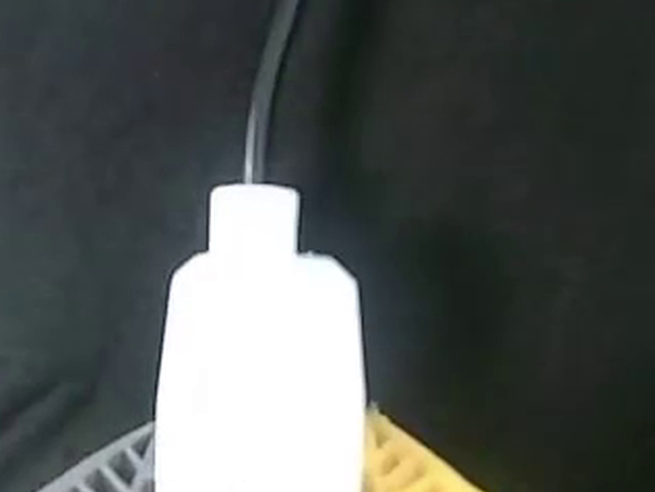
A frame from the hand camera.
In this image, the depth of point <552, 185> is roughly 11.9 cm.
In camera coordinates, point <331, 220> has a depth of 11.9 cm.
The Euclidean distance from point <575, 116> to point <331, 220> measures 3.1 cm.
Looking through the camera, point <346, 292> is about 10.6 cm away.
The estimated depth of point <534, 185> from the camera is 11.9 cm.
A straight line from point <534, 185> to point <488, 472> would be 3.8 cm long.
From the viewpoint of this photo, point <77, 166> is 11.7 cm away.
